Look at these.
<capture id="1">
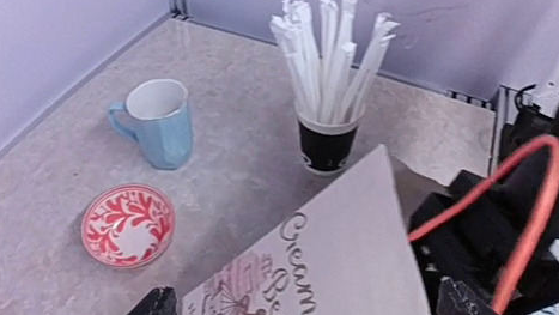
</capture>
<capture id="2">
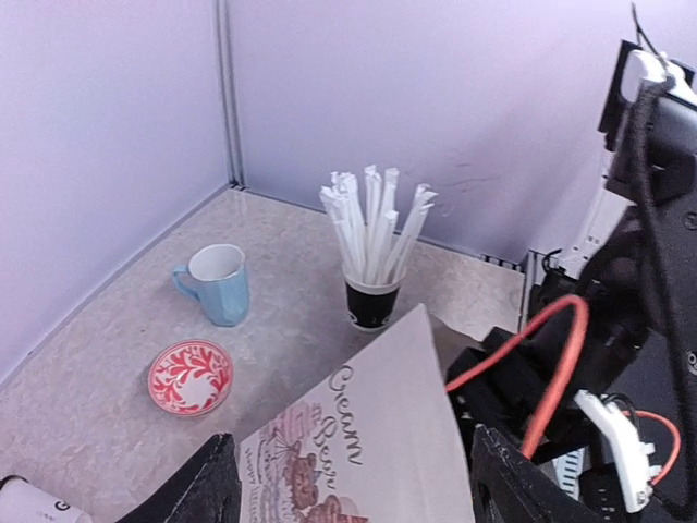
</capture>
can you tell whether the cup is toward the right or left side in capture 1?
left
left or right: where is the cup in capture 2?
left
